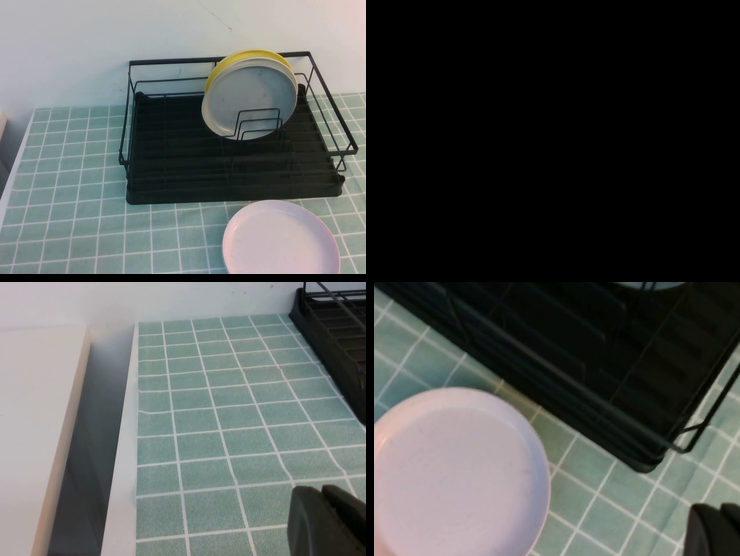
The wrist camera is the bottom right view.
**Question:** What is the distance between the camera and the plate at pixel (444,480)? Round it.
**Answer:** 0.41 meters, roughly.

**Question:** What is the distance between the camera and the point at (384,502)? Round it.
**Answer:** 0.40 meters, roughly.

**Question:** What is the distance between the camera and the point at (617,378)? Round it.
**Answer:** 0.44 meters, roughly.

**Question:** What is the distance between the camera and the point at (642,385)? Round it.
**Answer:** 0.45 meters, roughly.

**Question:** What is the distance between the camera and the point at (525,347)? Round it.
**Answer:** 0.44 meters, roughly.

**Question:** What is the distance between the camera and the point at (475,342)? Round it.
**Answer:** 0.44 meters, roughly.

